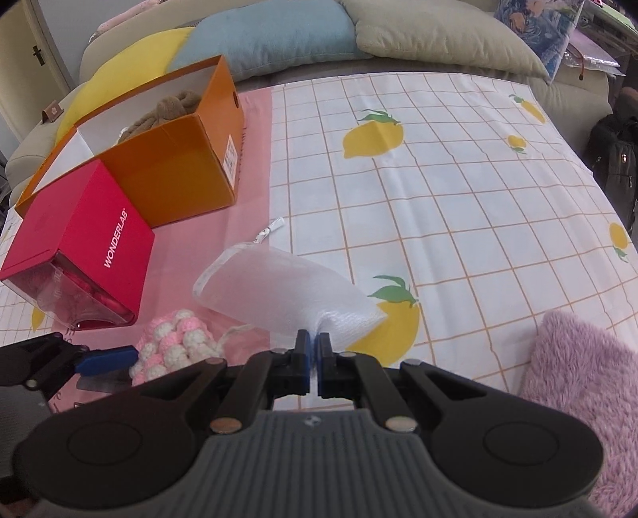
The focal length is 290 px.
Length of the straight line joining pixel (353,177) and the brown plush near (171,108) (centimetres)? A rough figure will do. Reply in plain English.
A straight line from pixel (353,177) to the brown plush near (171,108) would be 20 cm long.
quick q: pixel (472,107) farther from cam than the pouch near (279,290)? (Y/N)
Y.
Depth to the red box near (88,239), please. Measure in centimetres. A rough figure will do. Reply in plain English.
In this image, the depth of the red box near (88,239) is roughly 19 cm.
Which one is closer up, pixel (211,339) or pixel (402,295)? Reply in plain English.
The nearer to the camera, of pixel (211,339) and pixel (402,295), is pixel (211,339).
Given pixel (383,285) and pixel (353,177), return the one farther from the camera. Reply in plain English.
Between pixel (383,285) and pixel (353,177), the object deeper in the scene is pixel (353,177).
